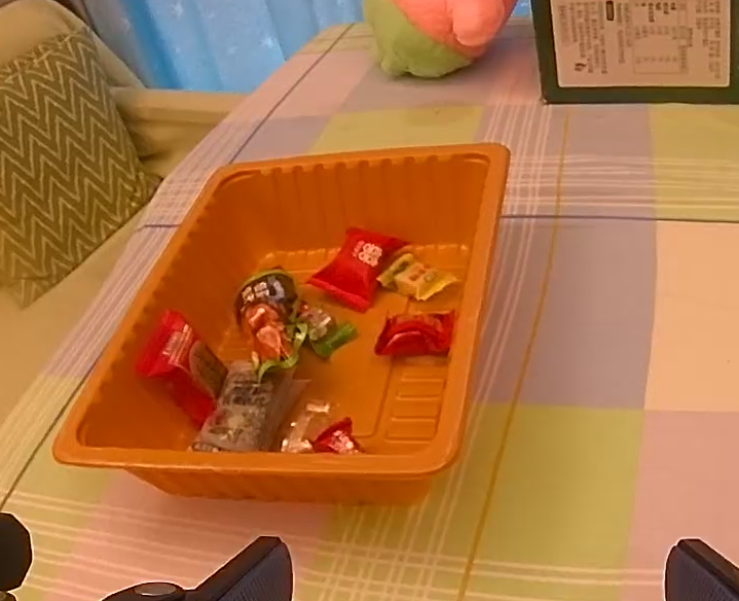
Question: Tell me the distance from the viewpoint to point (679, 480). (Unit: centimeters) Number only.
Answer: 34.9

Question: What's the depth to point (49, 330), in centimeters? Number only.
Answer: 118.2

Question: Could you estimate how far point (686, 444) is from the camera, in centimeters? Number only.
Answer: 36.5

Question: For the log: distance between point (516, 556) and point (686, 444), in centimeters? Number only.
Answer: 10.7

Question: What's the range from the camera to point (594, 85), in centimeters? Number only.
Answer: 64.0

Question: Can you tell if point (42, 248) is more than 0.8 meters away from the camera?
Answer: Yes

